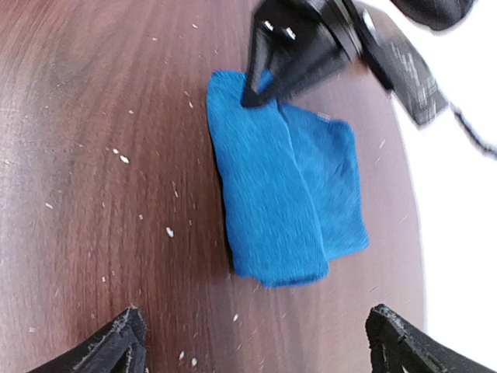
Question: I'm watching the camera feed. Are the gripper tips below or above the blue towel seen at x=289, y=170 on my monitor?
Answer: below

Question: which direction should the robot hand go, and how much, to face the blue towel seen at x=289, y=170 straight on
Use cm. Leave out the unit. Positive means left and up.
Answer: (-1.9, +3.6)

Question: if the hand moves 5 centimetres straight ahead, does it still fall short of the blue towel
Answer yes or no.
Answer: yes

